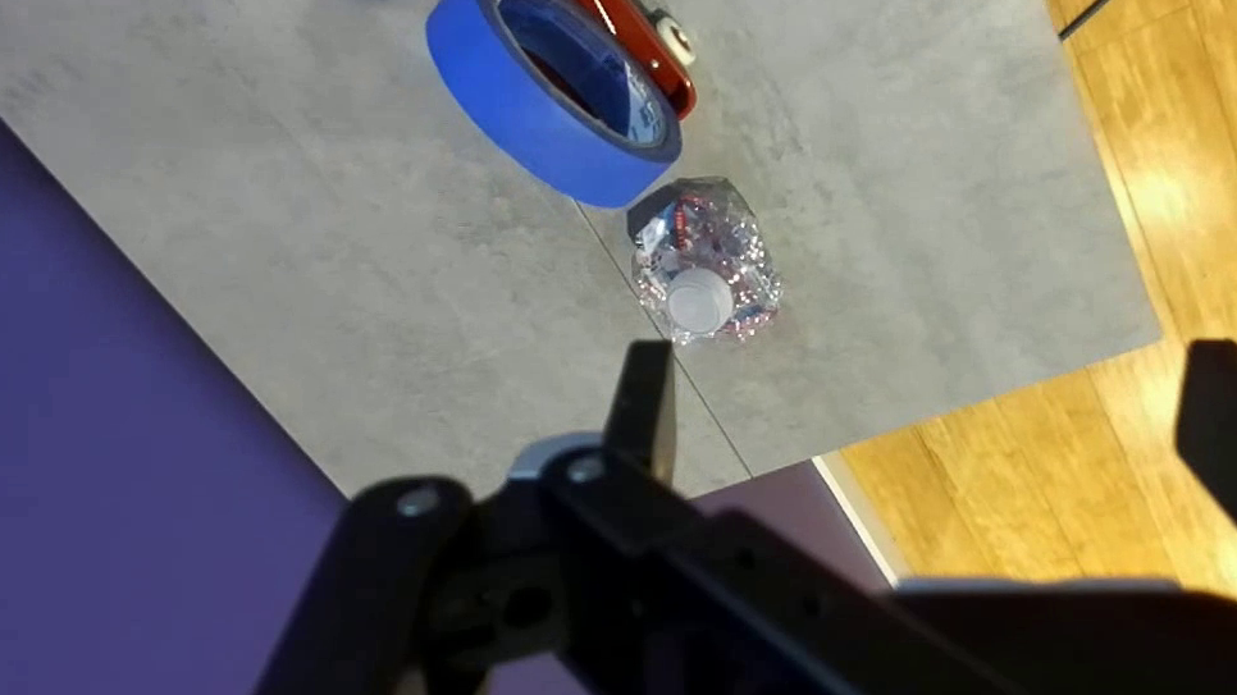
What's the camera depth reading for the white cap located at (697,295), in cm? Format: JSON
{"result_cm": 39.2}
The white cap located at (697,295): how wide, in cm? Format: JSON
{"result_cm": 2.8}
